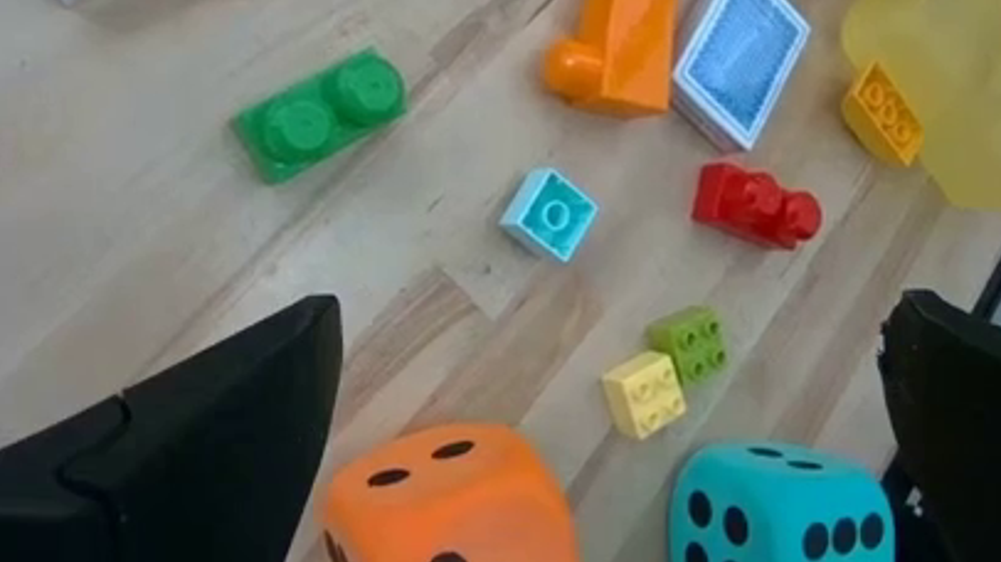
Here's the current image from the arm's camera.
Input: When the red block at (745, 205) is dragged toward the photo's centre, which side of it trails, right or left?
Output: right
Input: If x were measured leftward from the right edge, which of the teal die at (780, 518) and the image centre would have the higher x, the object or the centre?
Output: the centre
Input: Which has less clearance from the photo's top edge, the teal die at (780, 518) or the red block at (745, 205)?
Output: the red block
